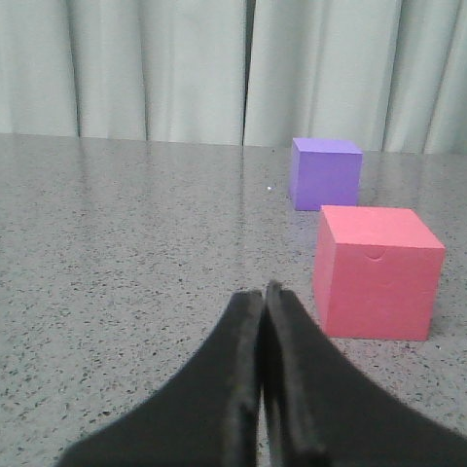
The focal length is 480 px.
I'm curious, is the pink-red cube at column 379, row 257 narrower than 4 cm?
Options: Yes | No
No
To end up at the purple cube at column 325, row 172, does the pink-red cube at column 379, row 257 have to move farther from the camera or closer to it?
Options: farther | closer
farther
Which vertical direction in the frame gets the pink-red cube at column 379, row 257 over to the purple cube at column 325, row 172?
Options: down | up
up
